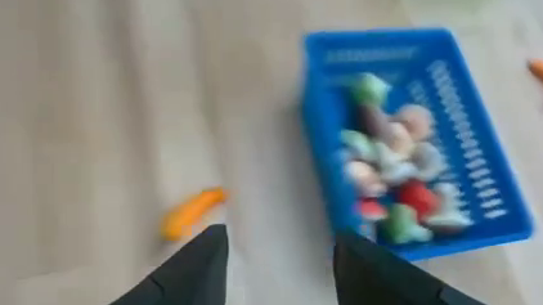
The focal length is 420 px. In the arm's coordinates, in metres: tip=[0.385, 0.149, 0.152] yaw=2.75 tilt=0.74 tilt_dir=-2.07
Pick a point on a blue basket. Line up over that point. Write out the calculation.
Blue basket: pixel (413, 58)
Spot straight below the gripper: (235, 297)
Offset right in the image: about 0.128 m
Offset up in the image: about 0.170 m
Image right, in the arm's axes = (cos(yaw), sin(yaw)) = (cos(2.75), sin(2.75)) = (-0.924, 0.382)
Image up, in the arm's axes = (-sin(yaw), cos(yaw)) = (-0.382, -0.924)
Move = offset right * image right + offset up * image up = 0.128 * (-0.924, 0.382) + 0.170 * (-0.382, -0.924) = (-0.183, -0.108) m
Target = tip + move = (0.385, 0.149) + (-0.183, -0.108) = (0.202, 0.041) m
Length of the move = sqrt((-0.183)^2 + (-0.108)^2) = 0.212 m
Lined up before the move (within 0.02 m)? 0.212 >= 0.02, so no
